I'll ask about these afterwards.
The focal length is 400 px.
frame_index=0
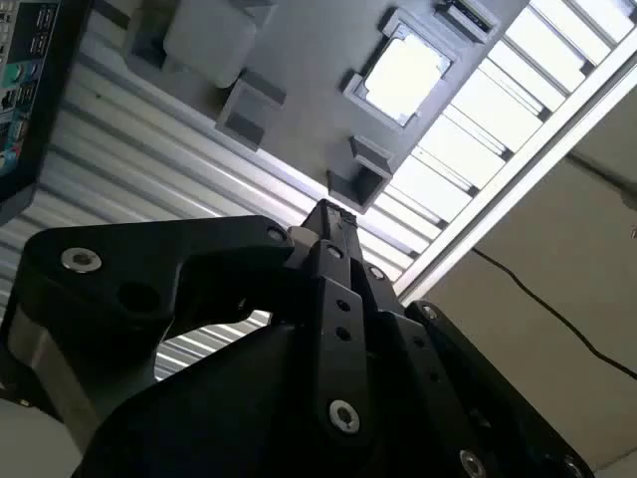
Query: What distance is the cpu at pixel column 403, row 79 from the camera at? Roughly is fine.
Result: 273 mm.
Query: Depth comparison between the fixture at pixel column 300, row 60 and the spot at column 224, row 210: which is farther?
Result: The spot at column 224, row 210.
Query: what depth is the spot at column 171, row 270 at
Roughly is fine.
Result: 80 mm.
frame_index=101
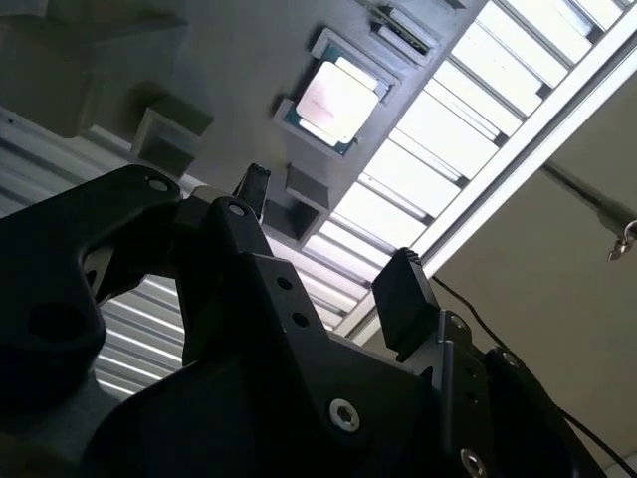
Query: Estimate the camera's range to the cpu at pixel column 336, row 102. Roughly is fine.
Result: 247 mm.
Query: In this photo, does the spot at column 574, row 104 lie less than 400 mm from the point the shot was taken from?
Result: Yes.
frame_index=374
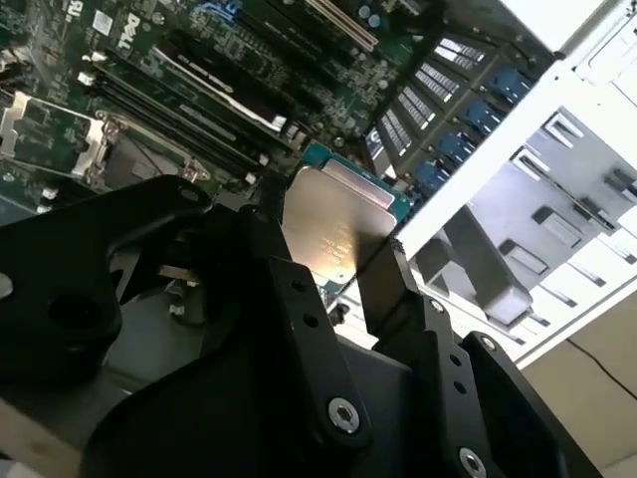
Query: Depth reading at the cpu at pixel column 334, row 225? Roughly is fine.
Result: 146 mm.
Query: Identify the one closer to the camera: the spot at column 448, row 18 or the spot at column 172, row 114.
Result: The spot at column 448, row 18.
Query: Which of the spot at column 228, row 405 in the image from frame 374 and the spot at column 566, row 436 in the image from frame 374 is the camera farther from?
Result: The spot at column 566, row 436 in the image from frame 374.
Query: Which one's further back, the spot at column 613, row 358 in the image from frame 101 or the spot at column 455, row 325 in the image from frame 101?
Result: The spot at column 613, row 358 in the image from frame 101.
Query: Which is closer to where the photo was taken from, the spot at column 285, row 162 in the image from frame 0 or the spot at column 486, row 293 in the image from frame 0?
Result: The spot at column 285, row 162 in the image from frame 0.
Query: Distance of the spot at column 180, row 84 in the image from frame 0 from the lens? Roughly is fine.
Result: 288 mm.
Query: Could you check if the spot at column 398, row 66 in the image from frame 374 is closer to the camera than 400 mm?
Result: Yes.
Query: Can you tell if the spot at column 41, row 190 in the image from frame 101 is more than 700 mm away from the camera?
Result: No.
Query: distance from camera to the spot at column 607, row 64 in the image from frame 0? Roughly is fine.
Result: 289 mm.
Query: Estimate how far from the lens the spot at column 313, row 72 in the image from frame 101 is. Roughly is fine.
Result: 250 mm.
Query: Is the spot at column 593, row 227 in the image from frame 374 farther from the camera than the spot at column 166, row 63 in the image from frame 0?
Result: Yes.
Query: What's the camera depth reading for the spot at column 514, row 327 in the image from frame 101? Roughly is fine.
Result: 1403 mm.
